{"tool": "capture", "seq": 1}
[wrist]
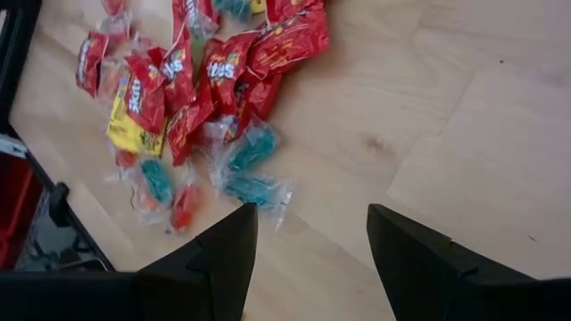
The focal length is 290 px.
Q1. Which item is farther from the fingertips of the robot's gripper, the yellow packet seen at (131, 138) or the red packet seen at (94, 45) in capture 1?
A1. The red packet.

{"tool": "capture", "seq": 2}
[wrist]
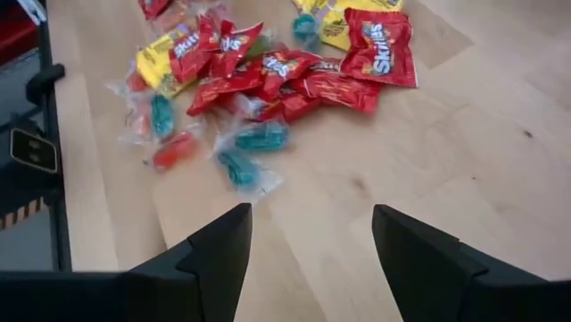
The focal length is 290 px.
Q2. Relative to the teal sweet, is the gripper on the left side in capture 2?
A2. Nope.

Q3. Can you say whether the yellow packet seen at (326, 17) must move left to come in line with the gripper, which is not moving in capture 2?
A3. Yep.

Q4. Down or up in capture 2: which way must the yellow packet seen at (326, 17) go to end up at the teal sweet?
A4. Down.

